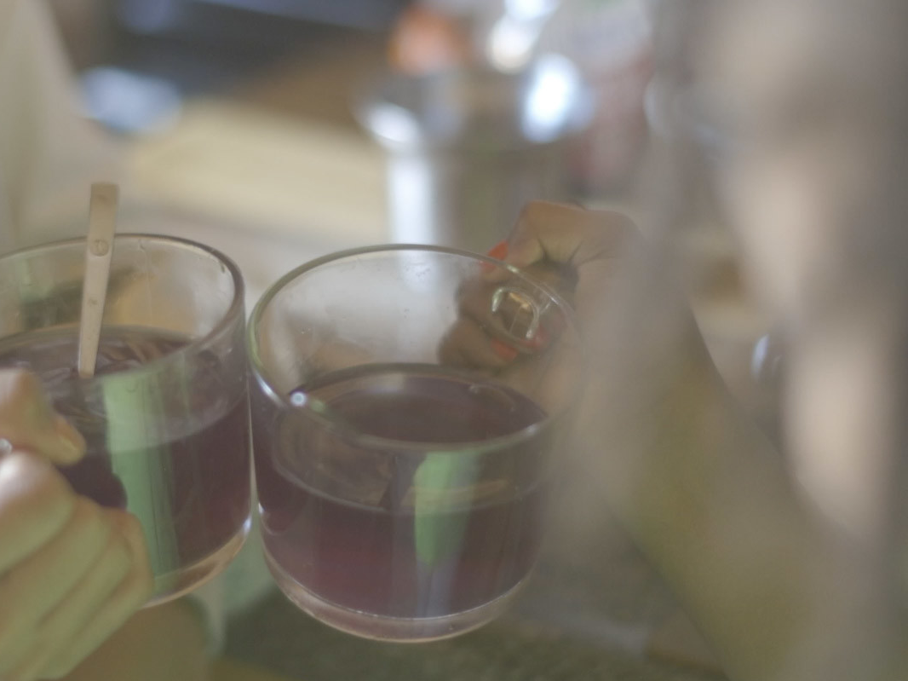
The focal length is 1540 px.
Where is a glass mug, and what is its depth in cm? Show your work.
Location: (405, 436)
Edges: (387, 639), (423, 249)
Size in pixels = √((423 − 387)² + (639 − 249)²) = 392 px
Actual size ≈ 10.1 cm
Depth = focal length × actual size ÷ size in pixels = 1540 × 10.1 ÷ 392 = 39.7 cm
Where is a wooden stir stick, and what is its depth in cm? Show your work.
Location: (97, 271)
Edges: (85, 377), (105, 183)
Size in pixels = √((105 − 85)² + (377 − 183)²) = 195 px
Actual size ≈ 5.1 cm
Depth = focal length × actual size ÷ size in pixels = 1540 × 5.1 ÷ 195 = 40.3 cm
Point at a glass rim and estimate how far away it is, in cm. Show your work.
Location: (382, 441)
Edges: (244, 335), (578, 391)
Size in pixels = √((578 − 244)² + (391 − 335)²) = 339 px
Actual size ≈ 8.1 cm
Depth = focal length × actual size ÷ size in pixels = 1540 × 8.1 ÷ 339 = 36.8 cm
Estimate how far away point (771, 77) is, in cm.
31.3
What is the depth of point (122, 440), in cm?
37.7
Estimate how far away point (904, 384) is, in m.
0.312
